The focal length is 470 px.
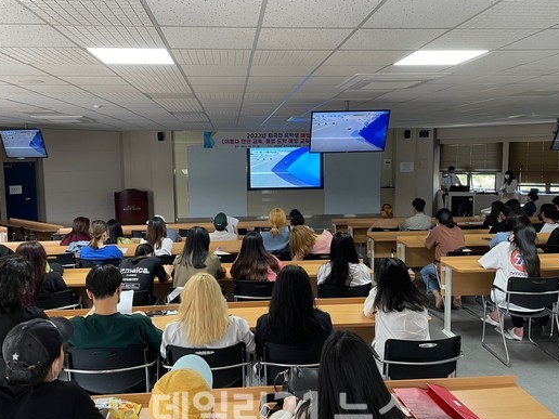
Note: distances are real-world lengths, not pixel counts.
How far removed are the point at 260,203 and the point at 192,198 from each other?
1.85 metres

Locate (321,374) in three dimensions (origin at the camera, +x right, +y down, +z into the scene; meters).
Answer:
(0.14, 0.54, 1.54)

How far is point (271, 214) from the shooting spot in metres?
6.38

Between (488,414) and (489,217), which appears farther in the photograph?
(489,217)

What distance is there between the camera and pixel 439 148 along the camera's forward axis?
1371cm

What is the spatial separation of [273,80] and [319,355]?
2779mm

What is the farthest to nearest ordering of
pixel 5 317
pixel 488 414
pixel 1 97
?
pixel 1 97, pixel 5 317, pixel 488 414

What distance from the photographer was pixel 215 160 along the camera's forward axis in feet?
41.4

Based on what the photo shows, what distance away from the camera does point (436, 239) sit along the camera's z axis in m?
6.22

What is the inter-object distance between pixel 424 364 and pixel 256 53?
232 cm

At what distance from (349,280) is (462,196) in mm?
9440

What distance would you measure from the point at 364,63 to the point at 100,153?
9837mm

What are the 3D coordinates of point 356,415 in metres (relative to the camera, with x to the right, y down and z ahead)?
(0.24, 0.64, 1.47)

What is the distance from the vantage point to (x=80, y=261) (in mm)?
5520

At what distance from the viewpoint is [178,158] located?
41.3 feet

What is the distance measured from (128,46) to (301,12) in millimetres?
1291

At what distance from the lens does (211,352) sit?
103 inches

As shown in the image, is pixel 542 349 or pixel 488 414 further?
pixel 542 349

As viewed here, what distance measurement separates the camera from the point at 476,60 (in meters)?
3.80

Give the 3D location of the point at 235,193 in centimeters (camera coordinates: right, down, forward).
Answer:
(-119, -44, 1277)

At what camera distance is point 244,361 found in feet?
8.96

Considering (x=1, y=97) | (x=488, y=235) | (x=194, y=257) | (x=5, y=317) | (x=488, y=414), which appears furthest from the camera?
(x=488, y=235)

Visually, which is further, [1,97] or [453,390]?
[1,97]
